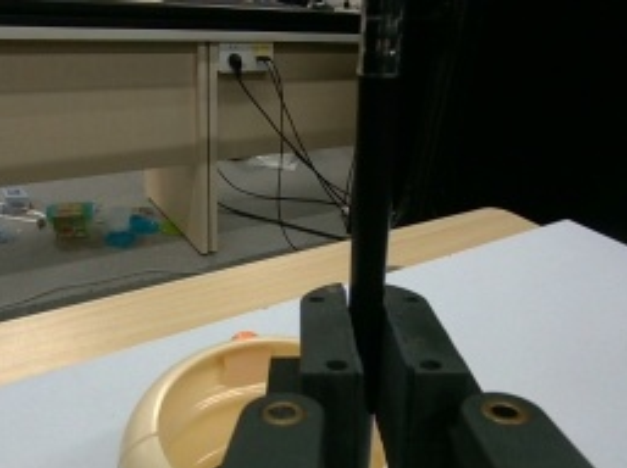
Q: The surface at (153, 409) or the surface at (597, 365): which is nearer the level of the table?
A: The surface at (597, 365).
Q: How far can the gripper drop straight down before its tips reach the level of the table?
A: 16.1 cm.
